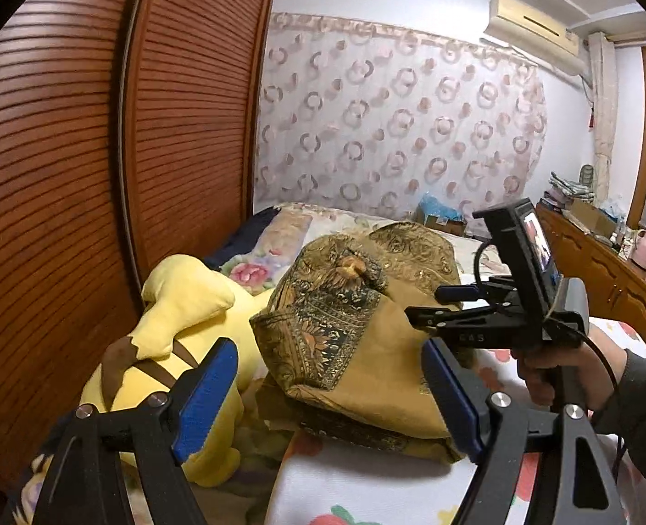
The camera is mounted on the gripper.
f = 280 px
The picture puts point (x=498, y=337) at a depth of 17.7 centimeters.
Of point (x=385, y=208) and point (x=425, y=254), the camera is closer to point (x=425, y=254).
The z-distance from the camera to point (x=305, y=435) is 17.7 centimeters.
